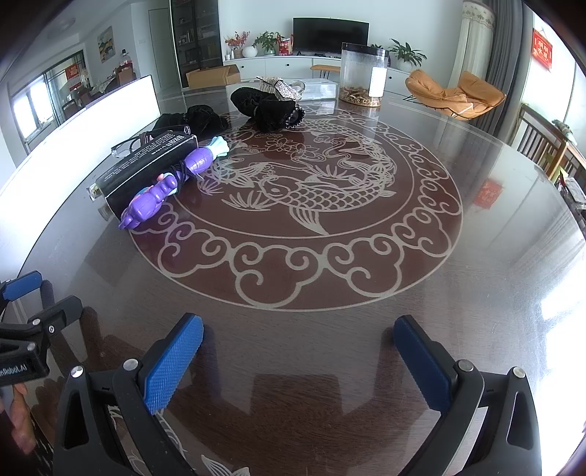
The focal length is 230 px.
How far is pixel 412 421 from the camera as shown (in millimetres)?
81

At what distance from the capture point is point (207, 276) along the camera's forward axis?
133mm

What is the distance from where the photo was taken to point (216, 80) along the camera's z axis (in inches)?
79.50

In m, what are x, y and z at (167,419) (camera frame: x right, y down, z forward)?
(-0.069, 0.090, 0.080)

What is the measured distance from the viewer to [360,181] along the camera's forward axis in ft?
0.620

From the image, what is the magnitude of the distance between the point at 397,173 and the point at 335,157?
0.216ft

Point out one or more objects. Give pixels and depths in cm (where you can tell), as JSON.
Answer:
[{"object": "clear jar", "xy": [363, 73]}, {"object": "white bin wall", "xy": [92, 121]}, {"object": "purple toy", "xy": [165, 187], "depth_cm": 14.2}, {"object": "black box", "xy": [147, 165], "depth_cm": 15.6}, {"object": "dark round table", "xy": [476, 293], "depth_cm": 12.3}]

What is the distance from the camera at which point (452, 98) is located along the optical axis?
1085 mm

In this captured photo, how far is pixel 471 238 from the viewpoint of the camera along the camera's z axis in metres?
0.153

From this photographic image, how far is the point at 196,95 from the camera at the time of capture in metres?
0.433

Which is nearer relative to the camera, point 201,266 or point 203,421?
point 203,421

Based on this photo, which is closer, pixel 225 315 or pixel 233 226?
pixel 225 315

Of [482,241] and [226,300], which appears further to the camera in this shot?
[482,241]

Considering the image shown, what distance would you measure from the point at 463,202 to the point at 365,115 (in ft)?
0.704

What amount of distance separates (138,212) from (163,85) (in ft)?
15.317

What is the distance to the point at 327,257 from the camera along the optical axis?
14.2 centimetres

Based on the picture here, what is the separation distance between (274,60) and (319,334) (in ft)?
10.075

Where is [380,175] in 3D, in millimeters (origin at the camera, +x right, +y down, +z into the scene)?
(80, -72, 197)
